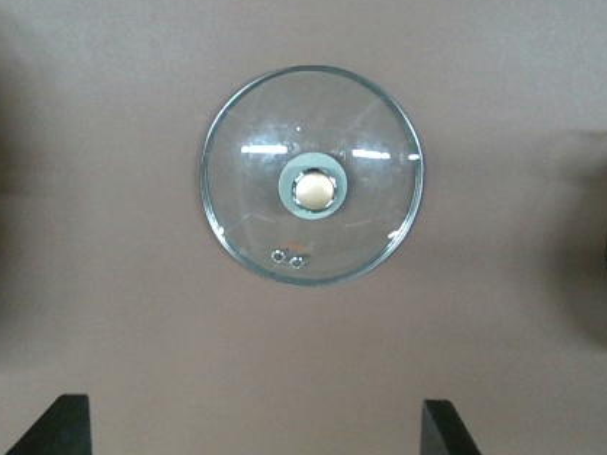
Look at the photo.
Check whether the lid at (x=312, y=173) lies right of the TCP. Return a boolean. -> true
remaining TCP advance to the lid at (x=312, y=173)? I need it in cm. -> 40.4
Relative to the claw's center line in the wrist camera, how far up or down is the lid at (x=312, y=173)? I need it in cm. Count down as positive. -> -7.0
